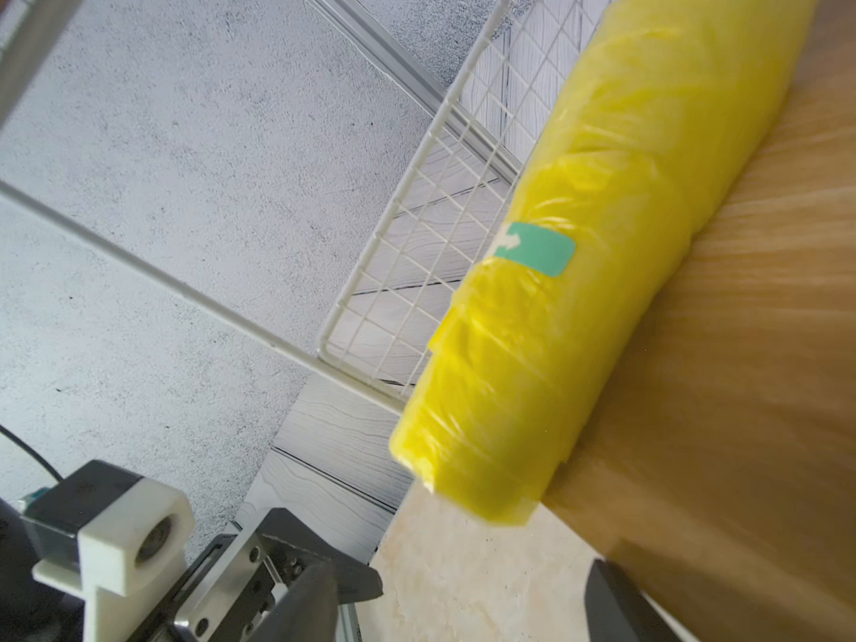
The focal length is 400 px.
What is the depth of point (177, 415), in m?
0.553
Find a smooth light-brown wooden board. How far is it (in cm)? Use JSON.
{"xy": [803, 469], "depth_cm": 7.3}
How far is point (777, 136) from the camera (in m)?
0.107
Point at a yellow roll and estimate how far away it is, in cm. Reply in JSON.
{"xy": [665, 112], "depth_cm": 9.6}
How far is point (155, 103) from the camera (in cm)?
47.7
